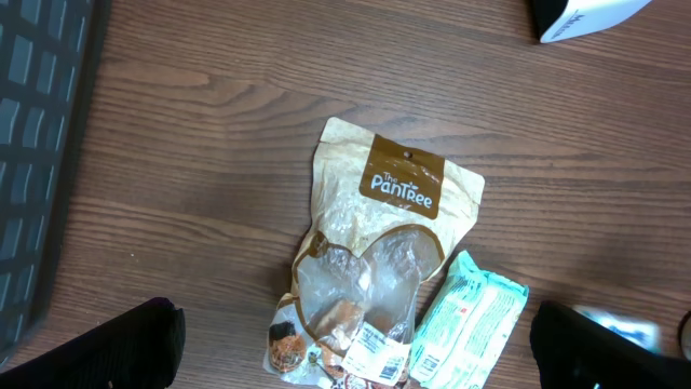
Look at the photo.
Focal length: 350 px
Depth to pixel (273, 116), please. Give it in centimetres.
approximately 31.0 cm
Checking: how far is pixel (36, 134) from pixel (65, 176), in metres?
approximately 0.057 m
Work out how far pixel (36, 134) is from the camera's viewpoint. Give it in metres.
approximately 0.224 m
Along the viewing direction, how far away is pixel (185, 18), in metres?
approximately 0.302 m
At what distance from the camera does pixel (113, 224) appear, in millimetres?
approximately 300 mm
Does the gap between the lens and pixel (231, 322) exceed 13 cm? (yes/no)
yes
